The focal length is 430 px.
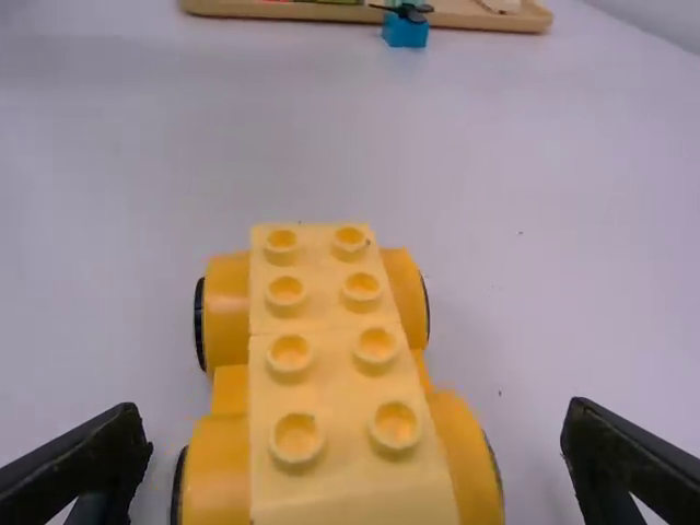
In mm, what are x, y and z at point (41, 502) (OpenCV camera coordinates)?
(-48, 36, 65)

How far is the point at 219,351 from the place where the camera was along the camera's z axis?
0.326 ft

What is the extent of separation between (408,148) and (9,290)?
18.3cm

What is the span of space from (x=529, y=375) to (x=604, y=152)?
0.178 meters

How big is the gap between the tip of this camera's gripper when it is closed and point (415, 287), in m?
0.036

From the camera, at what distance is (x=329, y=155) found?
217 millimetres

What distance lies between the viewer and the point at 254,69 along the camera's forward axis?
0.297 m

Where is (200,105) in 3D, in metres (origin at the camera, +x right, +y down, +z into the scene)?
(-0.088, -0.094, 0.248)

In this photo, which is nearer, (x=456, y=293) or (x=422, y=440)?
(x=422, y=440)

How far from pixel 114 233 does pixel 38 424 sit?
0.253 ft

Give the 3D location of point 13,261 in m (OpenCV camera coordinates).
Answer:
(-0.118, -0.002, 0.148)

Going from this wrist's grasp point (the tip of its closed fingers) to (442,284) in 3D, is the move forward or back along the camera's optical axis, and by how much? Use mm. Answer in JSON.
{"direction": "forward", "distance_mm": 61}

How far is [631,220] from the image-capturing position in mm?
196

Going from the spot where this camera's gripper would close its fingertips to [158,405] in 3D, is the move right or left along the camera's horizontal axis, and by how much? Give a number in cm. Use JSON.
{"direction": "left", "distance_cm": 5.2}

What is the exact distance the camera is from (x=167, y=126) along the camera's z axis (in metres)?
0.228

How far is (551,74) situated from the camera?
0.340 metres

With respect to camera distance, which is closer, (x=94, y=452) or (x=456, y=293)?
(x=94, y=452)

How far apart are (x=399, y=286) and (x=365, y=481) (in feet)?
0.171

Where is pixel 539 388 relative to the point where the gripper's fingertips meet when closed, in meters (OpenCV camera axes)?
(0.055, 0.001, 0.032)

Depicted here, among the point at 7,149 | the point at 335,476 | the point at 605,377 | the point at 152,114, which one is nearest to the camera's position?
the point at 335,476

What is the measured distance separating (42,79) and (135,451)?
0.269 m

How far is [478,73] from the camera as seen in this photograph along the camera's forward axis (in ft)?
1.075

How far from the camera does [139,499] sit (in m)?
0.097

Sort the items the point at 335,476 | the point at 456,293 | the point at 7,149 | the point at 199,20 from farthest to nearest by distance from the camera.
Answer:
the point at 199,20
the point at 7,149
the point at 456,293
the point at 335,476

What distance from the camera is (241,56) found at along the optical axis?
0.313m

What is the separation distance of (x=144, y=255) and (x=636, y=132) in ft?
0.959

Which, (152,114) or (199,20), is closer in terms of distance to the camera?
(152,114)
